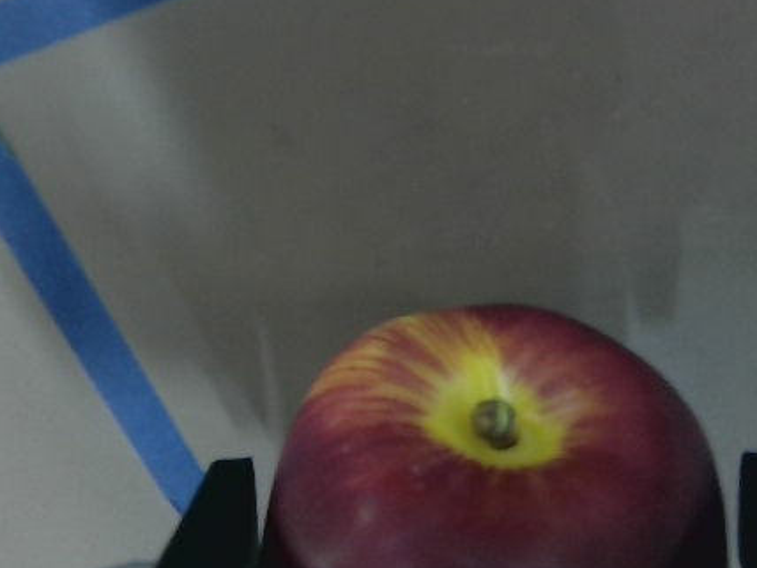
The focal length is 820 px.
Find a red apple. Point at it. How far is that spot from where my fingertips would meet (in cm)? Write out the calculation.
Where the fingertips would meet: pixel (492, 475), depth ~ 16.0 cm
Red apple: pixel (485, 453), depth ~ 13.0 cm
Ahead = object depth - fingertip depth = 13.0 - 16.0 = -3.0 cm
Right of the fingertips ~ -0.3 cm
Down from the fingertips ~ -1.5 cm
Total distance = sqrt(ahead**2 + right**2 + down**2) = sqrt((-3.0)**2 + (-0.3)**2 + (-1.5)**2) = 3.4 cm
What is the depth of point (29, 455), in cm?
17.0
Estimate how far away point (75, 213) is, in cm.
15.4
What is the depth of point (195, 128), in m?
0.151
